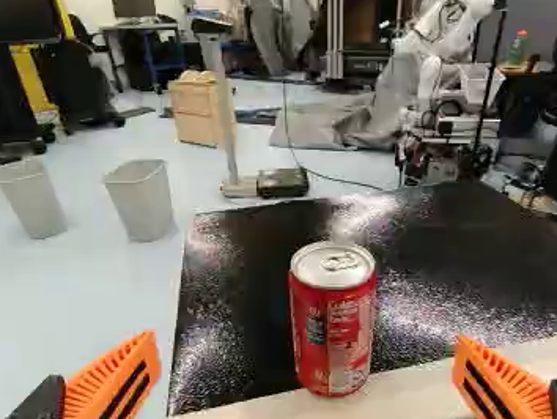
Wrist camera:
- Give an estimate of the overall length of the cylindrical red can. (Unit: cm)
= 11.2
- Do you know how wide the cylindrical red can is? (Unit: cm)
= 5.3
